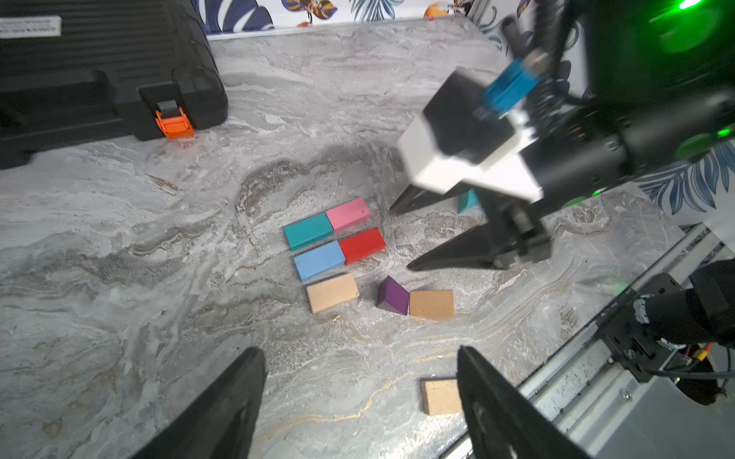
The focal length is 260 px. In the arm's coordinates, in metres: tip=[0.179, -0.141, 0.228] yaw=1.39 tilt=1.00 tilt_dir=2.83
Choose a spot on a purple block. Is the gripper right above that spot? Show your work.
Purple block: at (394, 297)
Going straight down, the gripper lands at: (322, 368)
Offset right in the image ≈ 0.080 m
Offset up in the image ≈ 0.072 m
Image right, in the arm's axes = (cos(yaw), sin(yaw)) = (cos(1.39), sin(1.39)) = (0.180, 0.984)
Image up, in the arm's axes = (-sin(yaw), cos(yaw)) = (-0.984, 0.180)
Move = offset right · image right + offset up · image up = 0.080 · (0.180, 0.984) + 0.072 · (-0.984, 0.180) = (-0.056, 0.092) m
Target = tip + move = (0.179, -0.141) + (-0.056, 0.092) = (0.123, -0.049) m
Length of the move = √((-0.056)² + 0.092²) = 0.108 m
Lined up (within 0.02 m)? 0.108 ≥ 0.02, so no
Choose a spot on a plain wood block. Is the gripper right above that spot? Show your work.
Plain wood block: at (335, 290)
Going straight down, the gripper lands at: (322, 368)
Offset right in the image ≈ 0.008 m
Offset up in the image ≈ 0.078 m
Image right, in the arm's axes = (cos(yaw), sin(yaw)) = (cos(1.39), sin(1.39)) = (0.180, 0.984)
Image up, in the arm's axes = (-sin(yaw), cos(yaw)) = (-0.984, 0.180)
Move = offset right · image right + offset up · image up = 0.008 · (0.180, 0.984) + 0.078 · (-0.984, 0.180) = (-0.075, 0.022) m
Target = tip + move = (0.179, -0.141) + (-0.075, 0.022) = (0.104, -0.119) m
Length of the move = √((-0.075)² + 0.022²) = 0.078 m
Lined up (within 0.02 m)? 0.078 ≥ 0.02, so no
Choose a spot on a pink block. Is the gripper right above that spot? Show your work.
Pink block: at (348, 214)
Going straight down, the gripper lands at: (322, 368)
Offset right in the image ≈ 0.021 m
Offset up in the image ≈ 0.179 m
Image right, in the arm's axes = (cos(yaw), sin(yaw)) = (cos(1.39), sin(1.39)) = (0.180, 0.984)
Image up, in the arm's axes = (-sin(yaw), cos(yaw)) = (-0.984, 0.180)
Move = offset right · image right + offset up · image up = 0.021 · (0.180, 0.984) + 0.179 · (-0.984, 0.180) = (-0.172, 0.053) m
Target = tip + move = (0.179, -0.141) + (-0.172, 0.053) = (0.007, -0.088) m
Length of the move = √((-0.172)² + 0.053²) = 0.180 m
Lined up (within 0.02 m)? 0.180 ≥ 0.02, so no
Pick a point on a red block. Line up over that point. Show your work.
Red block: at (366, 243)
Going straight down, the gripper lands at: (322, 368)
Offset right in the image ≈ 0.047 m
Offset up in the image ≈ 0.140 m
Image right, in the arm's axes = (cos(yaw), sin(yaw)) = (cos(1.39), sin(1.39)) = (0.180, 0.984)
Image up, in the arm's axes = (-sin(yaw), cos(yaw)) = (-0.984, 0.180)
Move = offset right · image right + offset up · image up = 0.047 · (0.180, 0.984) + 0.140 · (-0.984, 0.180) = (-0.129, 0.071) m
Target = tip + move = (0.179, -0.141) + (-0.129, 0.071) = (0.050, -0.070) m
Length of the move = √((-0.129)² + 0.071²) = 0.147 m
Lined up before the move (within 0.02 m)? 0.147 ≥ 0.02, so no
